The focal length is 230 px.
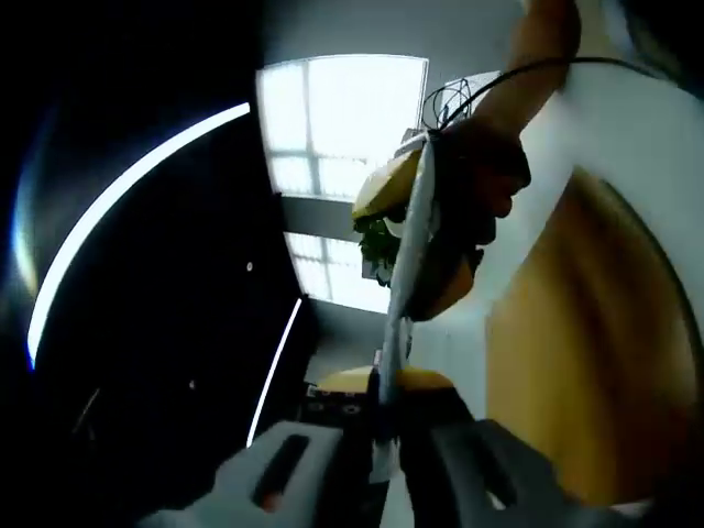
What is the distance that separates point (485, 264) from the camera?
1.269ft

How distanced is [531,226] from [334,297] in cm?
424.8

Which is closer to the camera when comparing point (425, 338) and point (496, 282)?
point (496, 282)

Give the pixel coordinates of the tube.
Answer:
[405, 264]

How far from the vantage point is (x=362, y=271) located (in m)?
3.364

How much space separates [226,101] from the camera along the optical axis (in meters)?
1.568

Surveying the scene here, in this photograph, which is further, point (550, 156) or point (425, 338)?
point (425, 338)

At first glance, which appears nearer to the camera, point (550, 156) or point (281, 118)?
point (550, 156)

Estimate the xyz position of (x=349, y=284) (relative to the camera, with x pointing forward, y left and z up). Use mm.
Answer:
(3941, 479, -235)

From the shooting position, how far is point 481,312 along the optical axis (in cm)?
36.8

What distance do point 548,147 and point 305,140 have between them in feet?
8.593

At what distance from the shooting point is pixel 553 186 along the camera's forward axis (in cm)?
18.4

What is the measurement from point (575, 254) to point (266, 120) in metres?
2.942

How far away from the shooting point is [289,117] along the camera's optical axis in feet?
6.588

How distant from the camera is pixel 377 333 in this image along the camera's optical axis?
503.8 centimetres

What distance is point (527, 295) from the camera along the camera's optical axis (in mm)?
187

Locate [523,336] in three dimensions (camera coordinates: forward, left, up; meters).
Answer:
(0.178, -0.135, -0.061)

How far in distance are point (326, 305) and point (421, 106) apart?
3897mm

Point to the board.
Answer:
[578,363]
